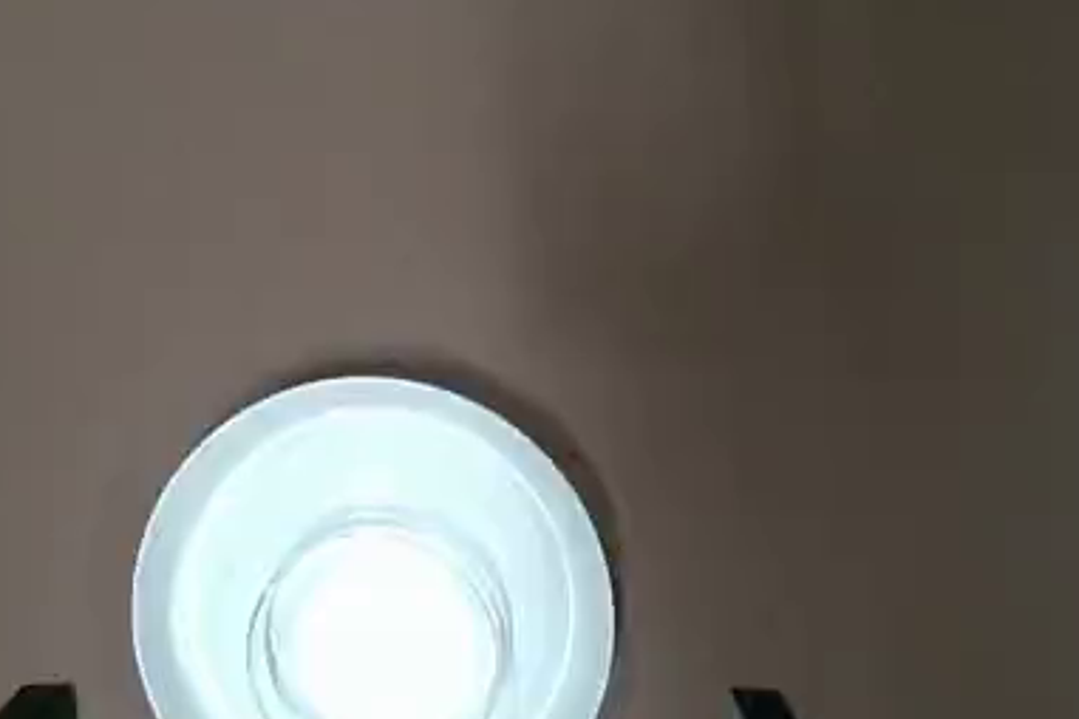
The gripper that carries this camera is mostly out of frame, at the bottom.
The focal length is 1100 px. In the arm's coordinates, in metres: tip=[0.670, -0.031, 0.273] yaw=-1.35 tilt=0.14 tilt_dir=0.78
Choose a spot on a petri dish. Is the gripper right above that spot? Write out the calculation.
Petri dish: at (375, 601)
Going straight down, the gripper lands at: (508, 476)
Offset right in the image ≈ -0.052 m
Offset up in the image ≈ -0.051 m
Image right, in the arm's axes = (cos(yaw), sin(yaw)) = (cos(-1.35), sin(-1.35)) = (0.219, -0.976)
Image up, in the arm's axes = (-sin(yaw), cos(yaw)) = (0.976, 0.219)
Move = offset right × image right + offset up × image up = -0.052 × (0.219, -0.976) + (-0.051) × (0.976, 0.219) = (-0.061, 0.040) m
Goal = tip + move = (0.670, -0.031) + (-0.061, 0.040) = (0.609, 0.009) m
Length of the move = √((-0.061)² + 0.040²) = 0.073 m
Lined up (within 0.02 m)? 0.073 ≥ 0.02, so no
